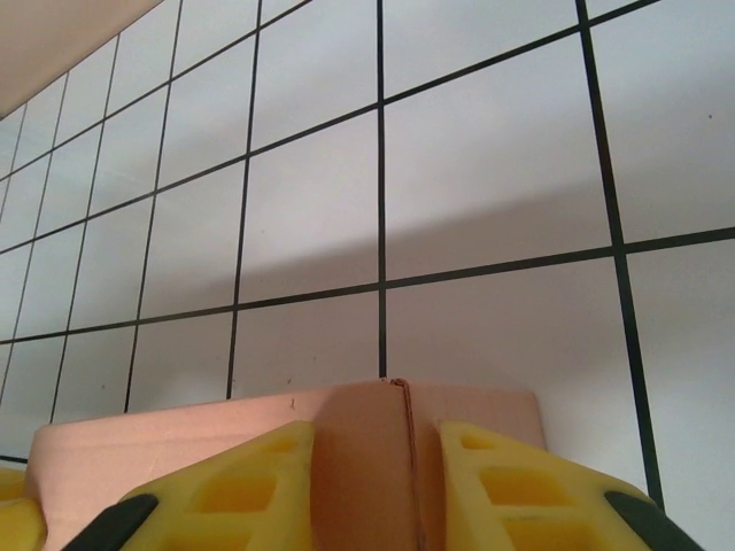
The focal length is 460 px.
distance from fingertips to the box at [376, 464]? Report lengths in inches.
Roughly 0.3 inches
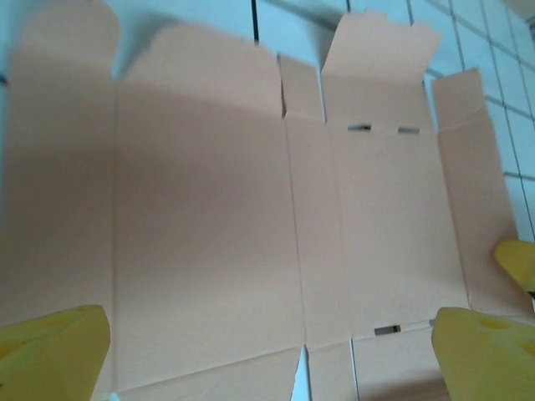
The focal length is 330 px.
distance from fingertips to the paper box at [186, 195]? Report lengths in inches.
Roughly 3.8 inches
